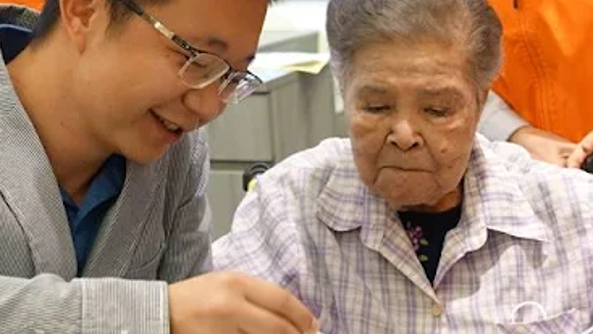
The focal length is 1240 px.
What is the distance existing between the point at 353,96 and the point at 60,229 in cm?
57

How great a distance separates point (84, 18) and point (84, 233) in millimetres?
314

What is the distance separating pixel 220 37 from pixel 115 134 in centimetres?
20

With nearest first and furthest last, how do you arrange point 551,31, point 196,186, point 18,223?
point 18,223 → point 196,186 → point 551,31

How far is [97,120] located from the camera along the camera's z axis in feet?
5.40

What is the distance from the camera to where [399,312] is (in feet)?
6.47

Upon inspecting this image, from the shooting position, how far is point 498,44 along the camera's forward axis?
6.68ft

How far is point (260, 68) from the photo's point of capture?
13.2 ft

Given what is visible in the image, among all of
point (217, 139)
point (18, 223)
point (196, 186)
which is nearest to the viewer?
point (18, 223)

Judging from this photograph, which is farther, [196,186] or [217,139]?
[217,139]

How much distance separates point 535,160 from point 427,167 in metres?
0.34

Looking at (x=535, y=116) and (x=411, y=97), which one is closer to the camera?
(x=411, y=97)

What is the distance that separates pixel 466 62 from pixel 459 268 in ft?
1.08

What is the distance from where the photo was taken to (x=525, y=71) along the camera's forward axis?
2.52m

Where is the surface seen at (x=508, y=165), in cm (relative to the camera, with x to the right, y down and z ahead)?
(36, 0, 210)

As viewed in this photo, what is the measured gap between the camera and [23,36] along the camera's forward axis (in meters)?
1.80

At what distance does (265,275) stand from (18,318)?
2.46 feet

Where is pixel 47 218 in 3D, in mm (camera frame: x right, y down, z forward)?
(-329, 68, 1635)

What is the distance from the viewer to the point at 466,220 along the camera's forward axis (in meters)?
2.00

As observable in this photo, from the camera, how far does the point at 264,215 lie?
81.8 inches

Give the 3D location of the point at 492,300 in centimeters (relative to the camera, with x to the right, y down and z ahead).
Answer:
(31, 21, 195)

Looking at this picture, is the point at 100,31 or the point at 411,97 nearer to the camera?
the point at 100,31

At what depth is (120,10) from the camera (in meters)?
1.60
